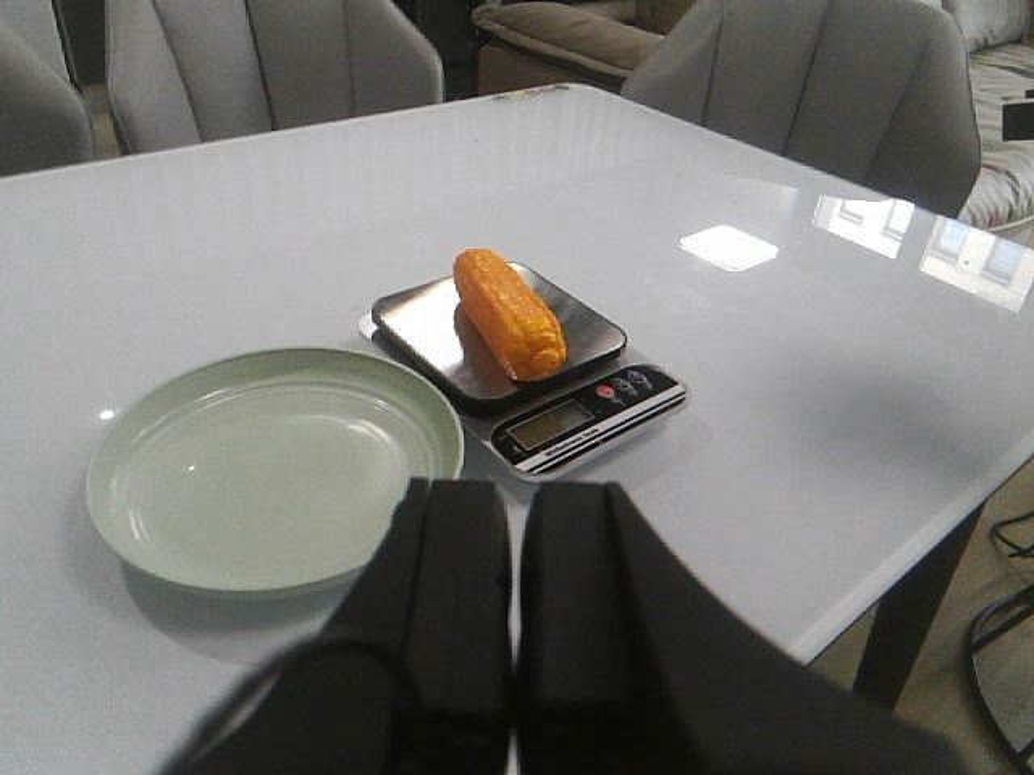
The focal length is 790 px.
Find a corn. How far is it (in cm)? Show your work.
Position in the image: (519, 326)
Edge pixels: (480, 332), (536, 294)
Span in the image = sqrt((536 - 480)^2 + (332 - 294)^2) = 68 px
Physical span: about 4.3 cm
Distance from the camera = focal length * physical span / span in the image = 790 * 4.3 / 68 = 50.0 cm
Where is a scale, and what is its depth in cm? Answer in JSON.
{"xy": [543, 427], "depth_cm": 48.1}
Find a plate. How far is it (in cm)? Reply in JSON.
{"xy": [256, 475], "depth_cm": 45.6}
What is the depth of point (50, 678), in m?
0.354
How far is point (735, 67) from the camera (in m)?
1.158
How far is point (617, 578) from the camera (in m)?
0.090
